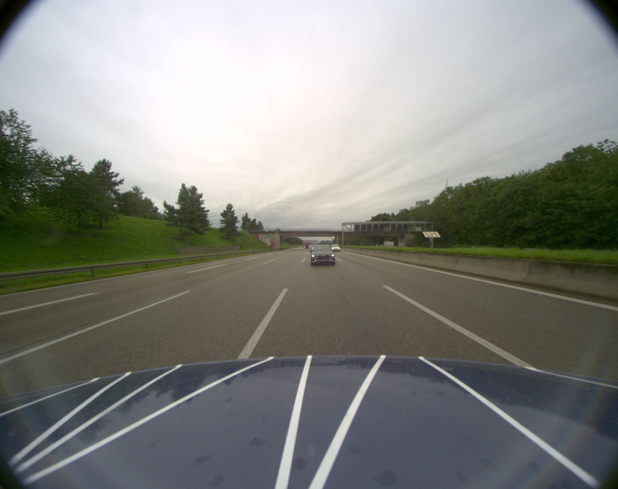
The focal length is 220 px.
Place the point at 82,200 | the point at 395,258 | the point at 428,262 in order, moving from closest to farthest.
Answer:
the point at 428,262 → the point at 395,258 → the point at 82,200

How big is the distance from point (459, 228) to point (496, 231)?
11.5m

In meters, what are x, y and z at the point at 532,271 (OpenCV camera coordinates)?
(7.06, 0.78, 6.89)

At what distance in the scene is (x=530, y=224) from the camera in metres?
36.7

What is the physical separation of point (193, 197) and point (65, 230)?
21.1m

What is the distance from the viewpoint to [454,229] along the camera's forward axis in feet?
183

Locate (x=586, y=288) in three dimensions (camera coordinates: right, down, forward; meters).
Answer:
(7.03, 1.06, 5.52)

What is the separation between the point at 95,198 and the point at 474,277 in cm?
3453

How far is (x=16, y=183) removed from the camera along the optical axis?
18.1 meters

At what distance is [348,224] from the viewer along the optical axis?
212ft

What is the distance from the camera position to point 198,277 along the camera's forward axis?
12.4m

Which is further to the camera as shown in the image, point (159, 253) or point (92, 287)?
point (159, 253)

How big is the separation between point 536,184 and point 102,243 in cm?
6578

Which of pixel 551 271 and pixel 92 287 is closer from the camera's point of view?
pixel 551 271

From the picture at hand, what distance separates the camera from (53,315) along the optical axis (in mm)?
5906

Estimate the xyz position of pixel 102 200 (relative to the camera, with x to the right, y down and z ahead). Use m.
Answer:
(-23.02, -5.17, 24.10)

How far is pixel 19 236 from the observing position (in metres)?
19.7

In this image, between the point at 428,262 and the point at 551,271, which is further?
the point at 428,262

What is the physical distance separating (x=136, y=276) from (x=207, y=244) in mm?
36946

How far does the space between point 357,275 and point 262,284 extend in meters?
4.85

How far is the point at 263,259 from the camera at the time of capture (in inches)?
1031

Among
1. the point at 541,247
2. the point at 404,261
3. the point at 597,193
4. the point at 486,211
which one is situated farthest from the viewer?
the point at 486,211

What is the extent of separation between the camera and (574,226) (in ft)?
107
